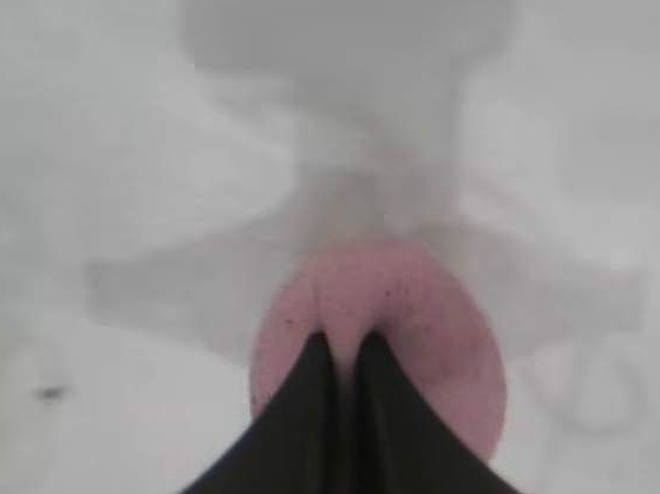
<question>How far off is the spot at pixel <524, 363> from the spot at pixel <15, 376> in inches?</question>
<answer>6.7 inches</answer>
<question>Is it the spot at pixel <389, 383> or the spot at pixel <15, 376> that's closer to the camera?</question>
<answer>the spot at pixel <389, 383></answer>
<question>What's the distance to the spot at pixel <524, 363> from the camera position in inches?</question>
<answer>7.6 inches</answer>
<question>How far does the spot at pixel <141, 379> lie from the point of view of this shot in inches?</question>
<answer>8.2 inches</answer>
